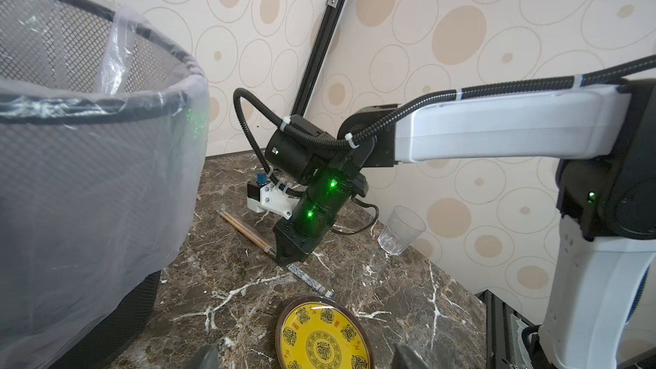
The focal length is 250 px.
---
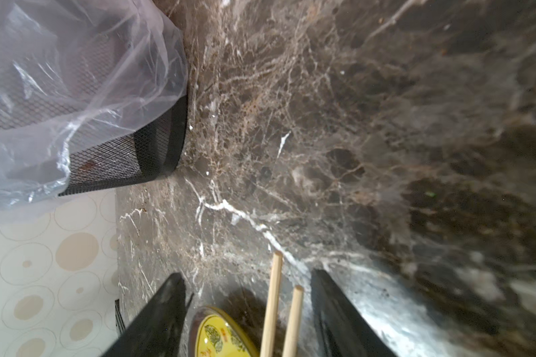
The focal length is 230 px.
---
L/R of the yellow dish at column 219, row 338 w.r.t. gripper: left
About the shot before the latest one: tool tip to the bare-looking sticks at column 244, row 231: 399 mm
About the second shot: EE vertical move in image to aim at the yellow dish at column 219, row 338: down
